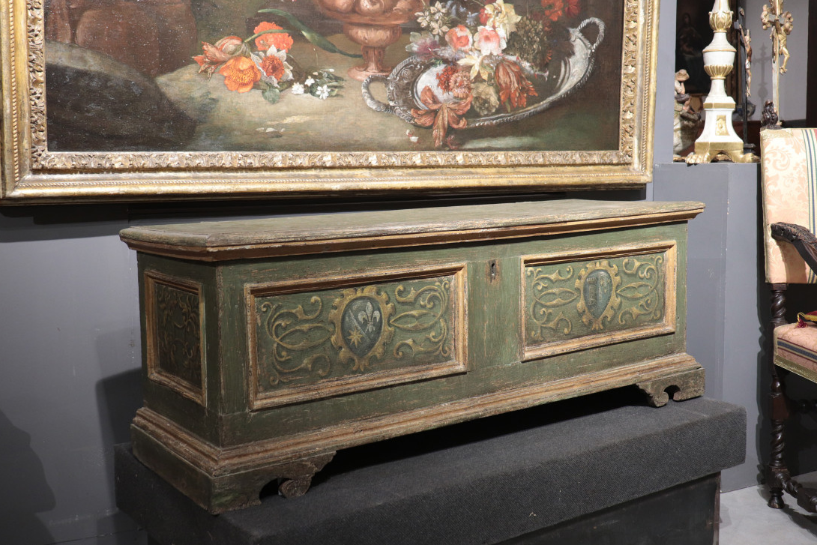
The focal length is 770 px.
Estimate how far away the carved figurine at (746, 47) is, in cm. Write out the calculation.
Edge pixels: (739, 7), (750, 97)
Real size ≈ 36.9 cm
Size in pixels = √((750 − 739)² + (97 − 7)²) = 91 px
Depth = focal length × real size / size in pixels = 770 × 36.9 / 91 = 312.2 cm
